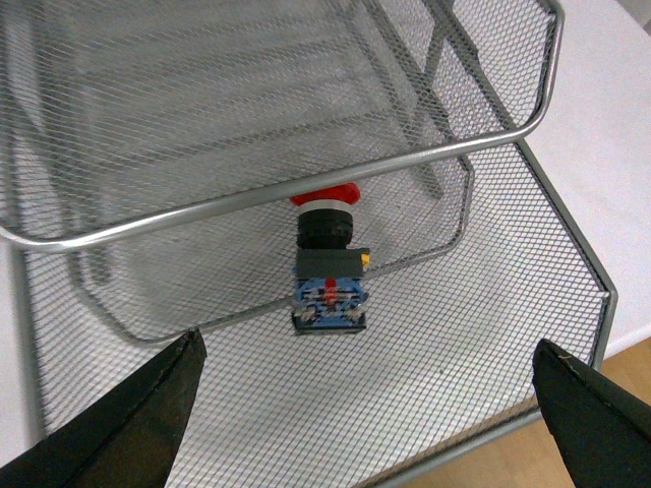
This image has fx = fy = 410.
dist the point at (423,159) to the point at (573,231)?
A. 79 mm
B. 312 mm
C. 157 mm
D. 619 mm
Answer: A
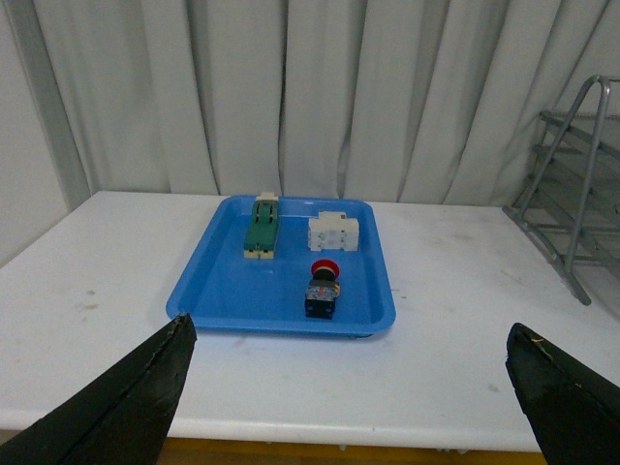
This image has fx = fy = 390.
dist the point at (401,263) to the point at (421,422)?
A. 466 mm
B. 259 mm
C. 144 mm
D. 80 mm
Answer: B
